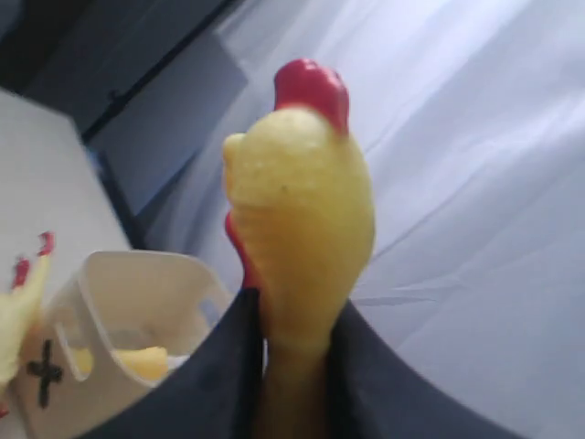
the spot at (195, 121) z distance from camera	126 cm.
the spot at (69, 17) depth from viewpoint	184 cm.
deeper of the spot at (37, 56) and the spot at (161, 176)	The spot at (37, 56).
the spot at (157, 18) camera distance	165 cm.
the spot at (157, 18) / the spot at (37, 56) distance	59 cm.
camera-to-spot at (375, 325) distance	75 cm.
sensor-to-spot at (342, 315) distance	10 cm.
